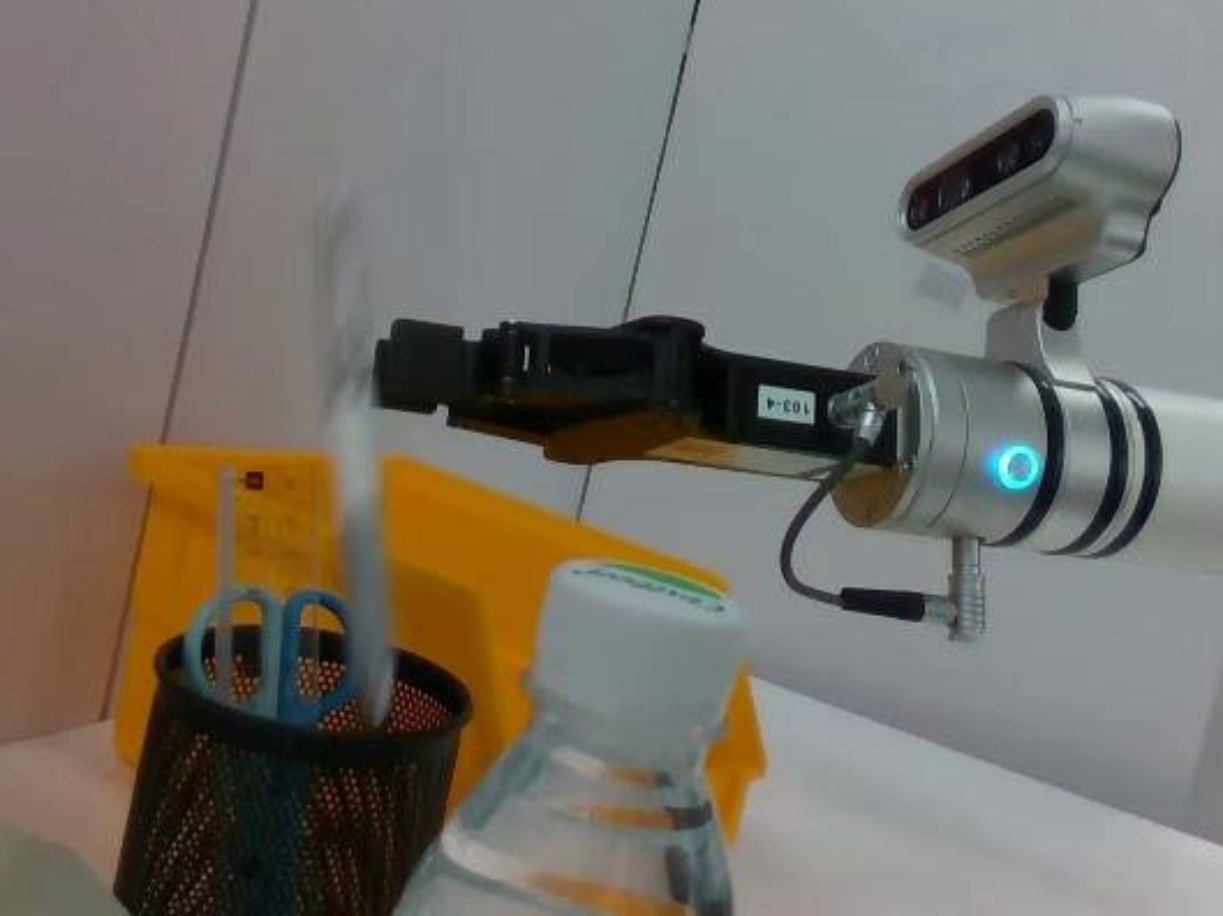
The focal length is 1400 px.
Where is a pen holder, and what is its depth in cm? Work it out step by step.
Pixel: (260, 813)
Edge pixels: (137, 775), (446, 794)
Span in pixels = √((446 - 137)² + (794 - 775)²) = 310 px
True span ≈ 7.6 cm
Depth = focal length × true span / span in pixels = 1400 × 7.6 / 310 = 34.3 cm
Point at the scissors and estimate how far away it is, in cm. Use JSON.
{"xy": [280, 667], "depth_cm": 38.4}
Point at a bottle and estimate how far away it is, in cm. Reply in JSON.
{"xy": [593, 817], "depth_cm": 21.1}
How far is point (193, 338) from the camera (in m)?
0.564
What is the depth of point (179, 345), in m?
0.558
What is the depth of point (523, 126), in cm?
75.8
